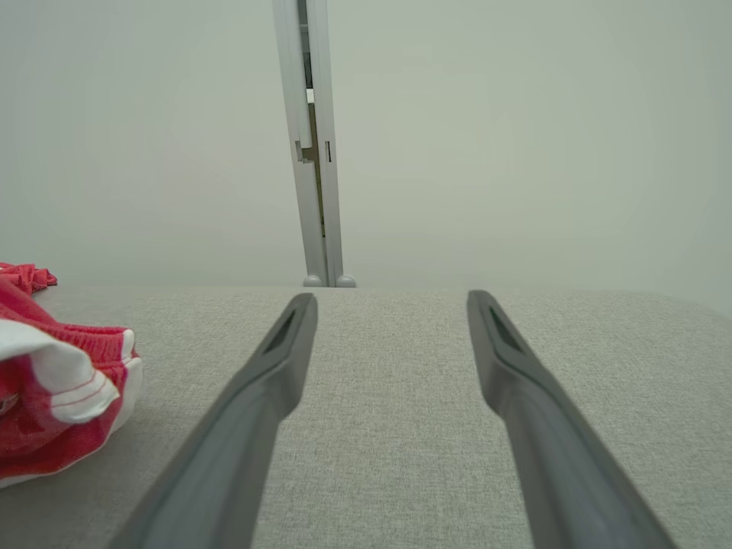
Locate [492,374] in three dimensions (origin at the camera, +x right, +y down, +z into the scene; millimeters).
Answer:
(28, 22, 84)

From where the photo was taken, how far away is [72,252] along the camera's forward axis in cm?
82.0

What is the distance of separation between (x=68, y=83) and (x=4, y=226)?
14.84 inches

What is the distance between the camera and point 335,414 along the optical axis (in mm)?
268

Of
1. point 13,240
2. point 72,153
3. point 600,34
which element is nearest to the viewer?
point 600,34

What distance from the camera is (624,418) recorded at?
0.847ft

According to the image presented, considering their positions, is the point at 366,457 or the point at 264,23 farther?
the point at 264,23

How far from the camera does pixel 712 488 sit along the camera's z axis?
209mm

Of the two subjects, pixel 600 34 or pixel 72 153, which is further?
pixel 72 153

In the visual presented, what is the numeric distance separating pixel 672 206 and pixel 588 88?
0.852 ft

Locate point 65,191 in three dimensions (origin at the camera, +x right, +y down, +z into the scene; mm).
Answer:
(-600, -165, 757)

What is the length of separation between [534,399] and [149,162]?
0.806 metres

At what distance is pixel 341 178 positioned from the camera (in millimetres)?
684

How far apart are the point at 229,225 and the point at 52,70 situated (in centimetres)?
39.6

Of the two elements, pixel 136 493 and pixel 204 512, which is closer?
pixel 204 512

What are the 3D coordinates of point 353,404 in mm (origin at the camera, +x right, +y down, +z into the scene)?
(-9, 95, 276)

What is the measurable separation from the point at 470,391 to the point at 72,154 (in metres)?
0.834

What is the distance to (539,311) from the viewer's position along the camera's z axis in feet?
1.292

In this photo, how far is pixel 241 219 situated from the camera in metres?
0.739

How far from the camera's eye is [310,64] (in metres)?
0.614

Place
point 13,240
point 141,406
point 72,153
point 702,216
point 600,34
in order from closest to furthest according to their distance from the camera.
point 141,406 < point 600,34 < point 702,216 < point 72,153 < point 13,240

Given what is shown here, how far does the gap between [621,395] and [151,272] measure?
0.851 m

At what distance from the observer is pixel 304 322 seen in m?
0.099
